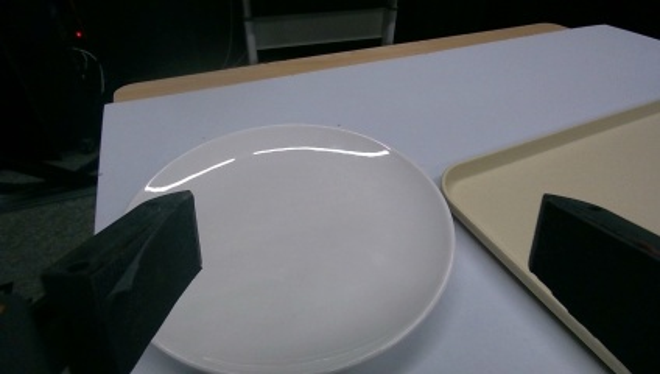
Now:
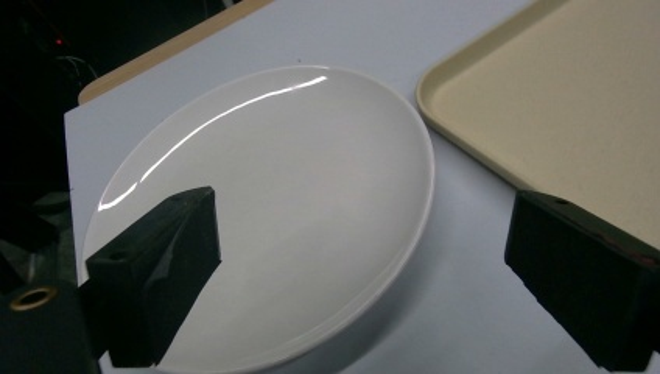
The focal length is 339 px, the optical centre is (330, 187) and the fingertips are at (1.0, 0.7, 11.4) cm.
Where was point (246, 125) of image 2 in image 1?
[279, 167]
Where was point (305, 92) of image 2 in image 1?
[339, 155]
